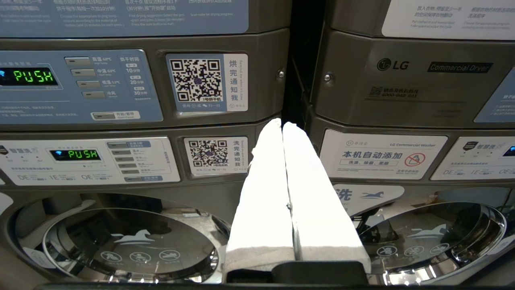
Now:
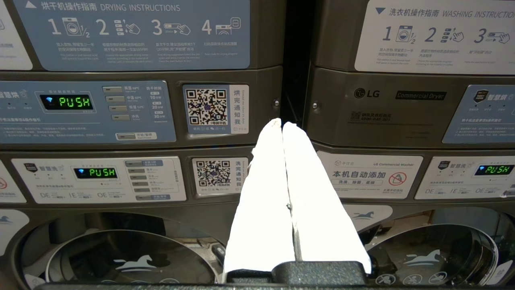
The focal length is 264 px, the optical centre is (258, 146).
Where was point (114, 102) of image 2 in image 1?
[83, 77]
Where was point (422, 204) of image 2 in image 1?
[437, 184]
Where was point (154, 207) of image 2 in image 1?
[145, 188]
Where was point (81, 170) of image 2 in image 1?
[58, 152]
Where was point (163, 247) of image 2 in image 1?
[160, 222]
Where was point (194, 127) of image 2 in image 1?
[183, 104]
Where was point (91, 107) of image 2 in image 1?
[55, 82]
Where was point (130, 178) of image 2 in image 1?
[115, 160]
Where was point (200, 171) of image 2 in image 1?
[193, 151]
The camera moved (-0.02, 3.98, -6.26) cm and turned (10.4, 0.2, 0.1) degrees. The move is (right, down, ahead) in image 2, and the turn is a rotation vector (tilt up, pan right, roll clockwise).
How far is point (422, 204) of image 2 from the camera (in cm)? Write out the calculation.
In image 1: (437, 184)
Lens distortion: small
Without the rotation = (437, 184) rotated by (-10.4, -0.2, -0.1) degrees = (444, 234)
Shift in y = 234 - 204 = 30 px
Pixels from centre = 234 - 146 = 88 px
Depth = (focal length * move down - pixels from centre * move ahead) / shift = (264 * 3.98 - 88 * (-6.26)) / 30 = (1050.72 - (-550.88)) / 30 = 1601.6 / 30 = 53.4 cm
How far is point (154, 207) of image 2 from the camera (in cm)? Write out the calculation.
In image 1: (145, 188)
Lens distortion: small
Without the rotation = (145, 188) rotated by (-10.4, -0.2, -0.1) degrees = (139, 239)
Shift in y = 239 - 207 = 32 px
Pixels from centre = 239 - 146 = 93 px
Depth = (focal length * move down - pixels from centre * move ahead) / shift = (264 * 3.98 - 93 * (-6.26)) / 32 = (1050.72 - (-582.18)) / 32 = 1632.9 / 32 = 51.0 cm
